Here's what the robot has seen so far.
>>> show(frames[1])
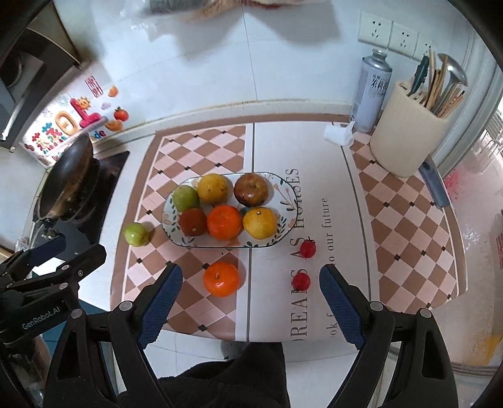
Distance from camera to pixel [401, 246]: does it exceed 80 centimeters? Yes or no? No.
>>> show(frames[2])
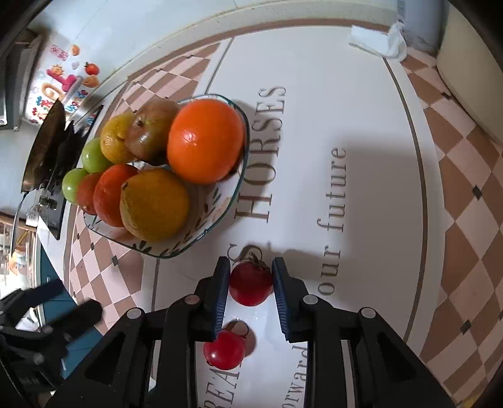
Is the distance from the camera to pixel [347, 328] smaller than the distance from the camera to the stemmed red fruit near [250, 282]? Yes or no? Yes.
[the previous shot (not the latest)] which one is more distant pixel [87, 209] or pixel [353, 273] Pixel [87, 209].
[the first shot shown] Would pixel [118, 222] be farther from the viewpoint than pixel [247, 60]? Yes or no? Yes.
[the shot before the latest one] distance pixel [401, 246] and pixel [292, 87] 47.6 centimeters.
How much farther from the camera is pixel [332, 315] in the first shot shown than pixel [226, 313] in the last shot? 14.8 centimeters.
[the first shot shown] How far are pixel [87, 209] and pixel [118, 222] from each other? 16.0 centimeters.
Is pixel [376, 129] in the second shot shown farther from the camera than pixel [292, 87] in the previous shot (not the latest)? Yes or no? No.
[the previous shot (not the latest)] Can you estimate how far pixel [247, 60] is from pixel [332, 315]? 58.0 centimeters.
